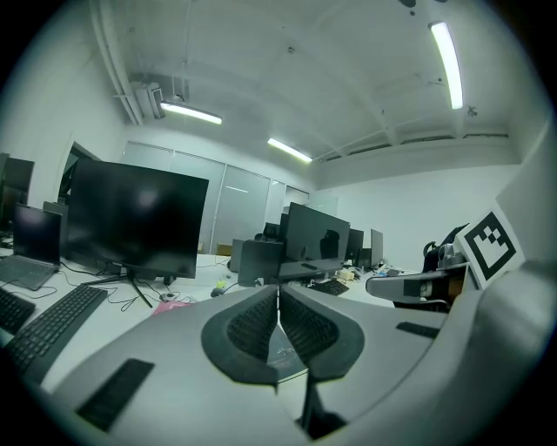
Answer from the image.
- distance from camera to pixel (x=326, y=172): 432cm
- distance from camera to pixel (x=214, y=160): 284cm
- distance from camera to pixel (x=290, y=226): 62cm
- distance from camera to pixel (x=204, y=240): 275cm
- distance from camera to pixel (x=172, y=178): 38cm
